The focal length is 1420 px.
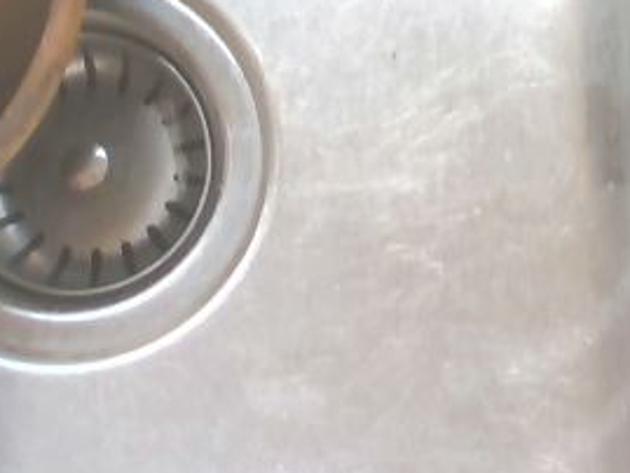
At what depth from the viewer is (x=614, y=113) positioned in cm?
41.2

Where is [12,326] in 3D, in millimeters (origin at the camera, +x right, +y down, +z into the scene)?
(-88, 26, 428)

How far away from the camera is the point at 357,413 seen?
1.384 feet

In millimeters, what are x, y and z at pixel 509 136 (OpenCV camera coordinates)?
(57, -29, 416)

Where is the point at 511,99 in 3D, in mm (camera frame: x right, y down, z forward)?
(58, -40, 416)

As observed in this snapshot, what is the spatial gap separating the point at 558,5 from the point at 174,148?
0.400 ft

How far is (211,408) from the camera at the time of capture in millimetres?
424

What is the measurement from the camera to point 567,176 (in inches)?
16.36

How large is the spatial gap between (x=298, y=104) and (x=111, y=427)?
0.109 metres

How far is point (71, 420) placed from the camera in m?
0.427

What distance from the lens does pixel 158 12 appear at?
0.422 meters

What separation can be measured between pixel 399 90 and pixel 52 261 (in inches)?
4.49

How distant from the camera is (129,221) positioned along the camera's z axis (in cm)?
42.7

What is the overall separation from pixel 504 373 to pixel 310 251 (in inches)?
2.65

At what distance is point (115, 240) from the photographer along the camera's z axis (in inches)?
16.82

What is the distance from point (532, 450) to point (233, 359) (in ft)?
0.300

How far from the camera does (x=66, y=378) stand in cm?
42.7

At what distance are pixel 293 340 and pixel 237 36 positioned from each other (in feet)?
0.300
